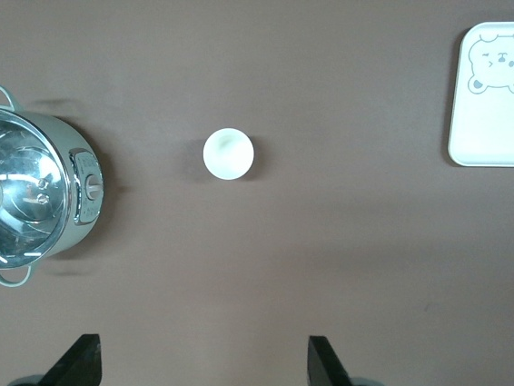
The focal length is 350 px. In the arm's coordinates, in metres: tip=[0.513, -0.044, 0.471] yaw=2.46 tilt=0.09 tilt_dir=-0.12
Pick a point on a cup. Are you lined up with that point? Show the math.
Cup: at (228, 153)
Spot straight below the gripper: (240, 220)
Gap right in the image: about -0.015 m
Gap up in the image: about 0.117 m
Image right, in the arm's axes = (cos(yaw), sin(yaw)) = (cos(2.46), sin(2.46)) = (-0.777, 0.630)
Image up, in the arm's axes = (-sin(yaw), cos(yaw)) = (-0.630, -0.777)
Move = gap right * image right + gap up * image up = -0.015 * (-0.777, 0.630) + 0.117 * (-0.630, -0.777) = (-0.062, -0.100) m
Goal = tip + move = (0.513, -0.044) + (-0.062, -0.100) = (0.451, -0.144) m
Length of the move = sqrt((-0.062)^2 + (-0.100)^2) = 0.118 m
Lined up (within 0.02 m)? 0.118 >= 0.02, so no
